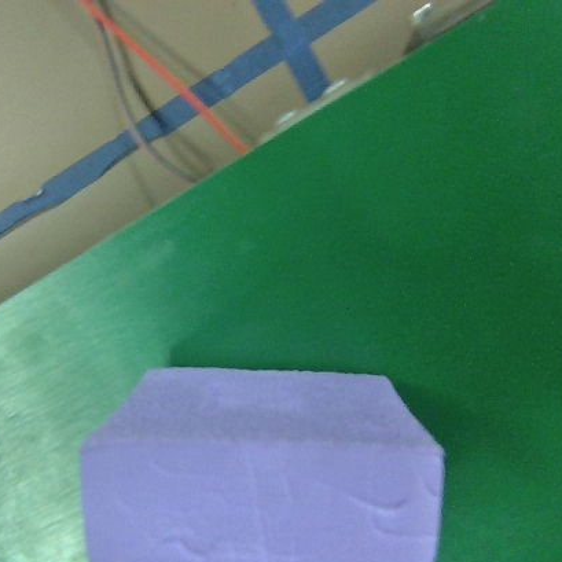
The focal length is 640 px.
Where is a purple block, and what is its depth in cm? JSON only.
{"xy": [261, 504], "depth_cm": 11.6}
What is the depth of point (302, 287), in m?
0.163
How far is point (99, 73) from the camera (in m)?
0.235
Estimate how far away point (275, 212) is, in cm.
16.1
